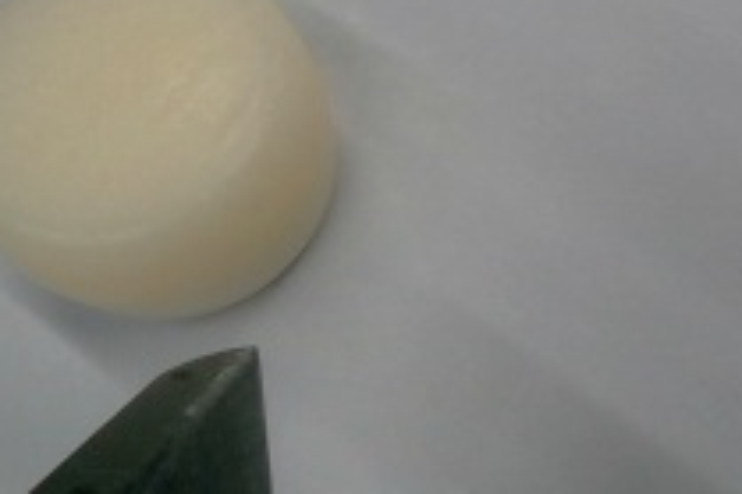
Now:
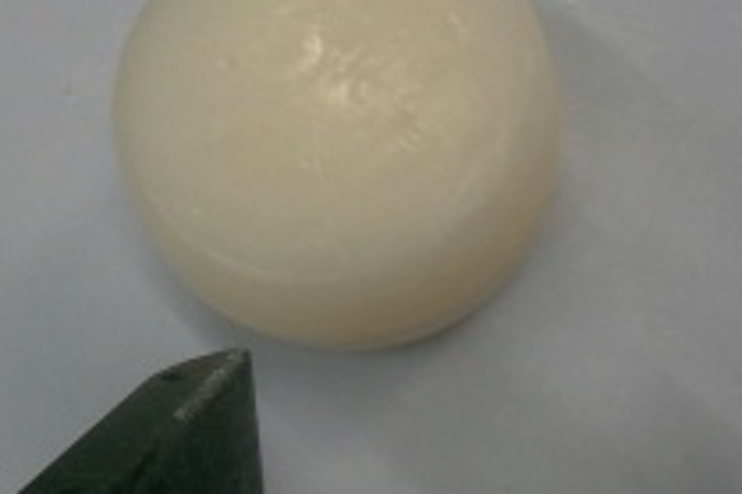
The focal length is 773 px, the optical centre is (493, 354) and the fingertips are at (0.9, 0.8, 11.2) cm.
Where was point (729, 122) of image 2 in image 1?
[492, 102]
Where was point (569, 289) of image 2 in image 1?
[370, 254]
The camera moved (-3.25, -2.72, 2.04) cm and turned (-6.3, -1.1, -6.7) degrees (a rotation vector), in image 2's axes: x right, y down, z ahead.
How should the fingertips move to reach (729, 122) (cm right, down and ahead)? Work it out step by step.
Same point in image 1: (492, 102)
Lens distortion: small
With the camera's turn undone = (492, 102) rotated by (6.3, 1.1, 6.7) degrees = (543, 7)
Shift in x = 543 - 729 = -186 px
Pixels from centre = 543 - 493 = 50 px
Depth = (focal length * move right - pixels from centre * move ahead) / shift = (773 * (-3.25) - 50 * 2.04) / (-186) = (-2512.25 - 102) / (-186) = -2614.25 / (-186) = 14.1 cm
Right of the camera = (x - centre x) * depth / focal length = (729 - 493) * 14.1 / 773 = 4.3 cm
Down from the camera = (y - centre y) * depth / focal length = (122 - 354) * 14.1 / 773 = -4.2 cm
From the fingertips = (right, down, depth) - fingertips = (4.3, -4.2, 14.1) - (0.9, 0.8, 11.2) = (3.4, -5.0, 2.9) cm
If I closed now, would that point be between the fingertips? no
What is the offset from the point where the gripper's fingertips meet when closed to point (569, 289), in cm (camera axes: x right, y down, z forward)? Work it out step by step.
Same point in image 1: (370, 254)
Lens distortion: small
With the camera's turn undone = (370, 254) rotated by (6.3, 1.1, 6.7) degrees = (400, 153)
Shift in x = 400 - 569 = -169 px
Pixels from centre = 400 - 493 = -93 px
Depth = (focal length * move right - pixels from centre * move ahead) / shift = (773 * (-3.25) - (-93) * 2.04) / (-169) = (-2512.25 - (-189.72)) / (-169) = -2322.53 / (-169) = 13.7 cm
Right of the camera = (x - centre x) * depth / focal length = (569 - 493) * 13.7 / 773 = 1.3 cm
Down from the camera = (y - centre y) * depth / focal length = (289 - 354) * 13.7 / 773 = -1.2 cm
From the fingertips = (right, down, depth) - fingertips = (1.3, -1.2, 13.7) - (0.9, 0.8, 11.2) = (0.4, -2.0, 2.5) cm
If I closed now, would that point be between the fingertips? no
